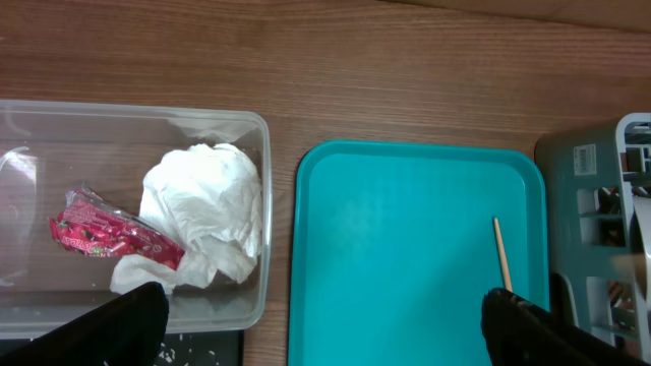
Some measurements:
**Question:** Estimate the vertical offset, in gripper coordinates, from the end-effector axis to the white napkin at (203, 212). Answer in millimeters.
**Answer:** 105 millimeters down

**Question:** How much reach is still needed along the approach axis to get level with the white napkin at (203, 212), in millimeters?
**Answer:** 224 millimeters

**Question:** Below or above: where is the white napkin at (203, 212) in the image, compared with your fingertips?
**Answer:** Above

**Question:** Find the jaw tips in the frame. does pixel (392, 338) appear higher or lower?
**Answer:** Lower

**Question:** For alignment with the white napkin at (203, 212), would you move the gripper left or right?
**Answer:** Left

